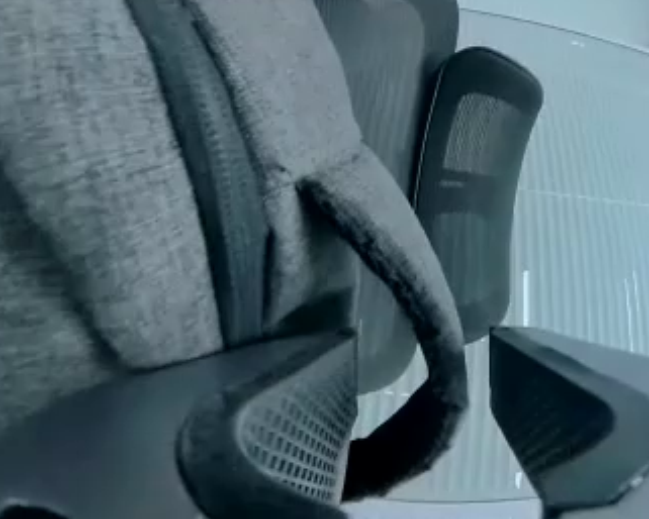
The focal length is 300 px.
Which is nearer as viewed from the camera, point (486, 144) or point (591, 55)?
point (486, 144)

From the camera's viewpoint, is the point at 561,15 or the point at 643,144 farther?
the point at 561,15

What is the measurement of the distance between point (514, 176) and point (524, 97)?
11.3 centimetres

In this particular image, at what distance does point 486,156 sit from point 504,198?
7.3cm

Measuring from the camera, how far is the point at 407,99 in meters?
0.27

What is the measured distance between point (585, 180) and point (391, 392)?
20.75 inches

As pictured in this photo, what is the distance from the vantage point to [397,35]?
0.24 meters

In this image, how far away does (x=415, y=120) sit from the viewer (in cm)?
28.2

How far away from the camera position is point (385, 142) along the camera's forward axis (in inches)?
11.32

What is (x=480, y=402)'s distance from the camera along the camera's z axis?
425 mm

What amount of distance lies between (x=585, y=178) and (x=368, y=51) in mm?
507

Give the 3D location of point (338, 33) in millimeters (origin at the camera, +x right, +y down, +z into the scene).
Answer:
(1, -198, 228)

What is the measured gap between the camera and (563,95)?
0.47 meters

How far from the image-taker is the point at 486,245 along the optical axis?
34.7 centimetres

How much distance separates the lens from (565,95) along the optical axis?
0.47 m

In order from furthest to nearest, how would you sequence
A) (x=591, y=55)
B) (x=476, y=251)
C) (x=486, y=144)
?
(x=591, y=55)
(x=476, y=251)
(x=486, y=144)

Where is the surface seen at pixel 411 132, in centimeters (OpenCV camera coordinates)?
(8.6, -13.1, 28.7)

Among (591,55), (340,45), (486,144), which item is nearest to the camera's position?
(340,45)

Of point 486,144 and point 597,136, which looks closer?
point 486,144

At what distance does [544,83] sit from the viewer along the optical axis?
0.48 metres

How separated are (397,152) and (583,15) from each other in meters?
0.90

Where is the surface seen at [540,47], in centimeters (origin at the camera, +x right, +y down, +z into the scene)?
(51.0, -51.3, 49.4)

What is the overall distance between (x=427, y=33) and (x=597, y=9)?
0.92 metres
